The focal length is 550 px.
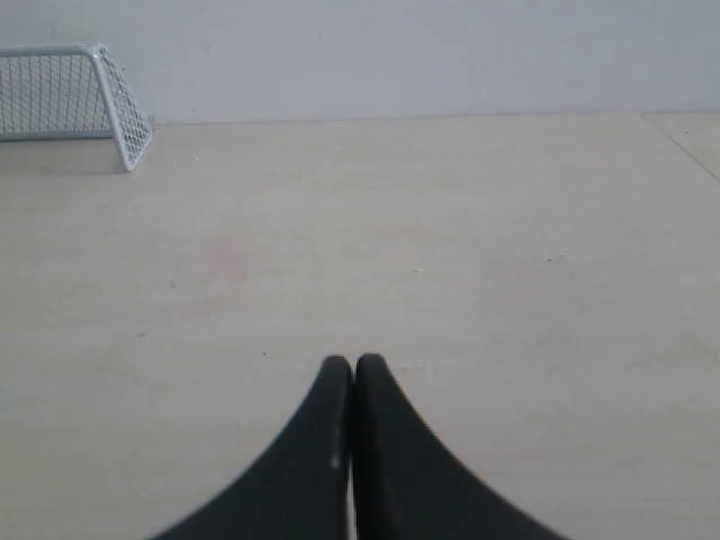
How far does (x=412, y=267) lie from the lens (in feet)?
1.409

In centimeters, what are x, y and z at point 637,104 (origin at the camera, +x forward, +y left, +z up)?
(65.8, -32.8, 16.8)

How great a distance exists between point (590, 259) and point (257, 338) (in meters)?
0.261

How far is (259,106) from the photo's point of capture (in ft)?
2.128

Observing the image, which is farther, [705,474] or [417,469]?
[705,474]

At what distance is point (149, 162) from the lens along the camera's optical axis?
0.580 m

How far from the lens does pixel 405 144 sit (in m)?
0.607

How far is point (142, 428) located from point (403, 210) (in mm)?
277

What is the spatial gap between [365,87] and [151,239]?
305 millimetres

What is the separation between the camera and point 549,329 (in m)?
0.372

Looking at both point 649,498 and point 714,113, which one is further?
point 714,113

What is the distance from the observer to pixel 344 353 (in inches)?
14.06

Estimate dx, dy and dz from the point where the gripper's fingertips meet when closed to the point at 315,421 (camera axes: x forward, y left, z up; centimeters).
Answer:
(-3.3, 0.6, 0.4)

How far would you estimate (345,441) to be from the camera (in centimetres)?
8.7

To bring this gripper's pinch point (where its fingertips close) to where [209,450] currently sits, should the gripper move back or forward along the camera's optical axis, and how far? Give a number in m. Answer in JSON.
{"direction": "forward", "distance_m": 0.182}

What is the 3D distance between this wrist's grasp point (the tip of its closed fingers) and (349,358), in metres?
0.236

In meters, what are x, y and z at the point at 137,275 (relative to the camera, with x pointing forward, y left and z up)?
(0.427, 0.169, -0.022)

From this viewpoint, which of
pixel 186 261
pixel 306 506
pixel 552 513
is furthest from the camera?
pixel 186 261

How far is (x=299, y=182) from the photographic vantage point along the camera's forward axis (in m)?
0.541

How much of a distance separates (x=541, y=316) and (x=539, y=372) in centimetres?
5.2

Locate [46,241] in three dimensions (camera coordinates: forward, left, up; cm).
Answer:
(46.6, 25.9, 0.5)

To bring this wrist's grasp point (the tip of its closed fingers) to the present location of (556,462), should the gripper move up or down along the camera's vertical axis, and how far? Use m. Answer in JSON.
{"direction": "down", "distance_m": 0.081}

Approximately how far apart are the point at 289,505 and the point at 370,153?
542 millimetres

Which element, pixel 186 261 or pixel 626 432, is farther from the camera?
pixel 186 261

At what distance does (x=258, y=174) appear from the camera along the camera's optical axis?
21.85 inches

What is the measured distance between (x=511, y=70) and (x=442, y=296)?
0.345 metres

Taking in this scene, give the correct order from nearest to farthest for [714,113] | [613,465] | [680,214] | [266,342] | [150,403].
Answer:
1. [613,465]
2. [150,403]
3. [266,342]
4. [680,214]
5. [714,113]
